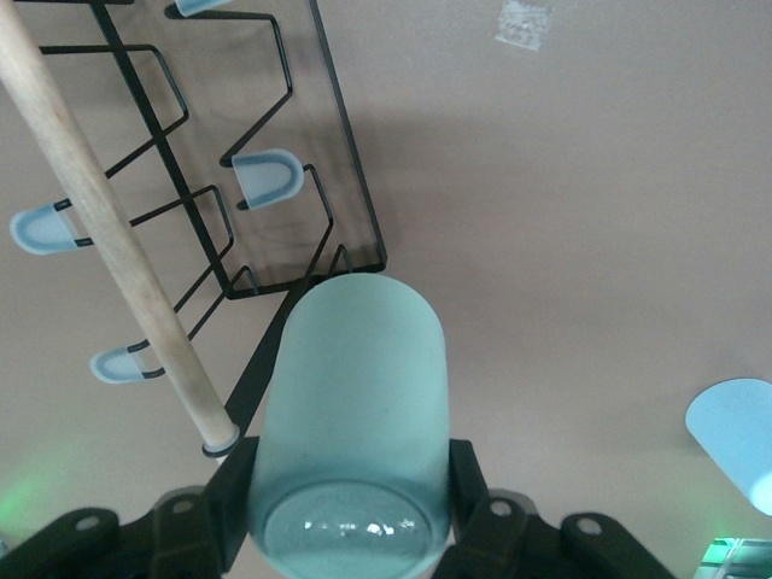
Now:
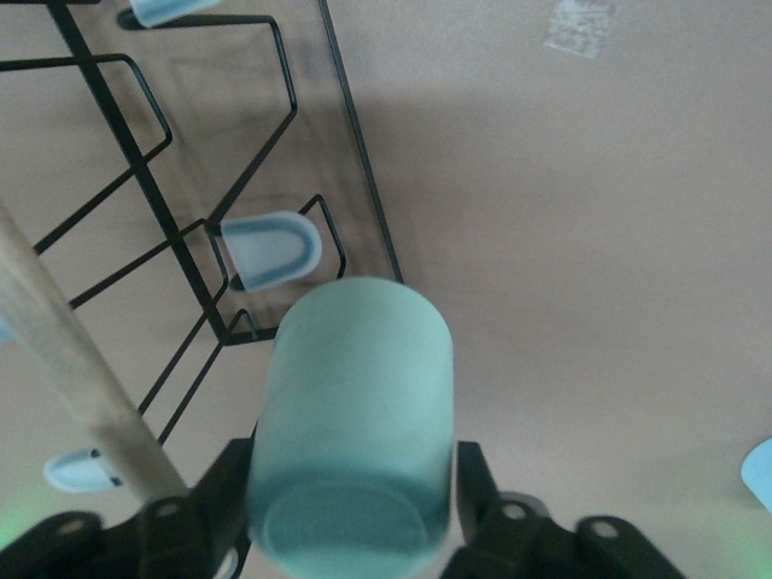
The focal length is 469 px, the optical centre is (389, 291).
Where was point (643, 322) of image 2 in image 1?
[590, 280]
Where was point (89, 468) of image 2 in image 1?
[126, 363]
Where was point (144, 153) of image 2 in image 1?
[163, 128]
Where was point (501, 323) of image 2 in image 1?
[468, 281]
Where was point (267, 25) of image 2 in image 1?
[268, 22]
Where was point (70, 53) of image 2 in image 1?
[106, 42]
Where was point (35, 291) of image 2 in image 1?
[105, 196]
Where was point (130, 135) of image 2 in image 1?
[153, 112]
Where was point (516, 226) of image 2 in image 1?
[478, 193]
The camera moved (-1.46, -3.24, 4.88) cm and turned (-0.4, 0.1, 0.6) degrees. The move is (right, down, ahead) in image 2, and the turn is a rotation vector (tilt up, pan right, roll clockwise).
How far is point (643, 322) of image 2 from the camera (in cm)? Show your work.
In image 1: (590, 280)
Lens distortion: small
Corrected for the turn = (590, 280) rotated by (0.4, -0.1, -0.6) degrees = (589, 275)
Shift in x = 589 − 643 = -54 px
Pixels from centre = 589 − 389 = 200 px
Depth = (focal length × move right − pixels from centre × move ahead) ÷ shift = (469 × (-1.46) − 200 × 4.88) ÷ (-54) = (-684.74 − 976) ÷ (-54) = -1660.74 ÷ (-54) = 30.8 cm
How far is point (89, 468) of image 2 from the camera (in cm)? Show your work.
In image 1: (126, 363)
Lens distortion: small
Corrected for the turn = (126, 363) rotated by (0.4, -0.1, -0.6) degrees = (126, 362)
Shift in y = 362 − 468 = -106 px
Pixels from centre = 362 − 291 = 71 px
Depth = (focal length × move down − pixels from centre × move ahead) ÷ shift = (469 × (-3.24) − 71 × 4.88) ÷ (-106) = (-1519.56 − 346.48) ÷ (-106) = -1866.04 ÷ (-106) = 17.6 cm
